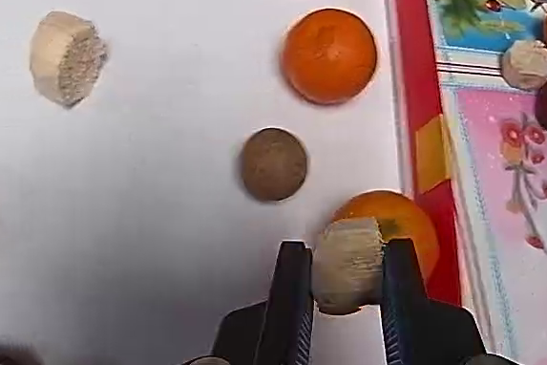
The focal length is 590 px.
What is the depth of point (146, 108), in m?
0.191
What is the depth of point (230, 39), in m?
0.217
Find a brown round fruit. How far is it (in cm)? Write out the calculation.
Pixel: (275, 163)
Opposite edges: (273, 128), (273, 202)
Size in pixels = 202 - 128 = 74 px
Actual size: about 2.3 cm
Depth = focal length * actual size / size in pixels = 590 * 2.3 / 74 = 18.3 cm
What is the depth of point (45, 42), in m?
0.162
